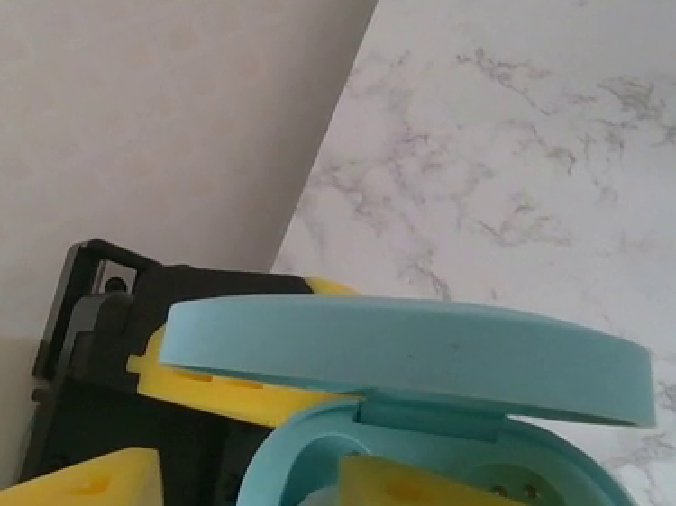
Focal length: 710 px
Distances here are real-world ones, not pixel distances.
the spot at (60, 229) to the spot at (62, 40) dist: 178mm.
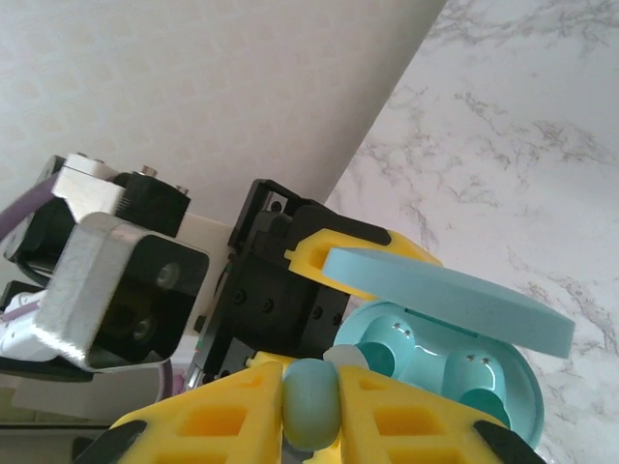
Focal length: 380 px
the spot at (294, 132) to the spot at (201, 68) dist: 196mm.
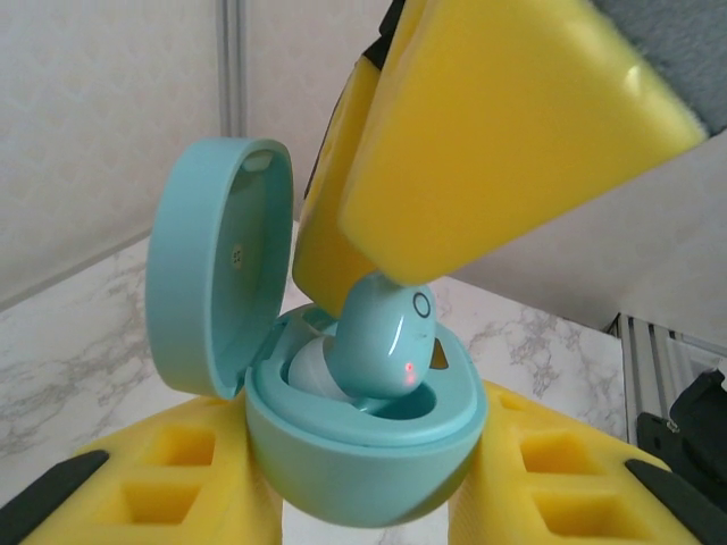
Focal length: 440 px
the spot at (283, 420) to the spot at (170, 134) dist: 752mm.
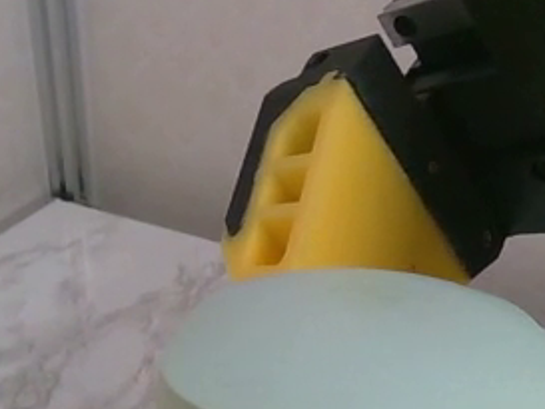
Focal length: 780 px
the spot at (2, 278) to the spot at (50, 300) dist: 61mm.
